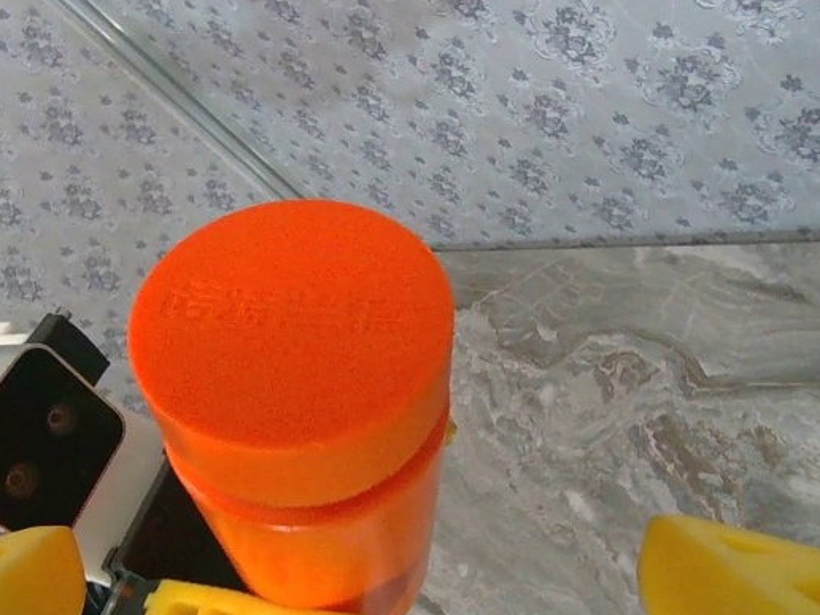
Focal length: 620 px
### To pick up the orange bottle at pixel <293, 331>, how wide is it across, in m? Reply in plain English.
Edge to edge, the orange bottle at pixel <293, 331> spans 0.047 m.

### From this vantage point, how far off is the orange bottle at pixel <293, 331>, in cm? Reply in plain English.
Relative to the camera, the orange bottle at pixel <293, 331> sits at a depth of 8.6 cm.

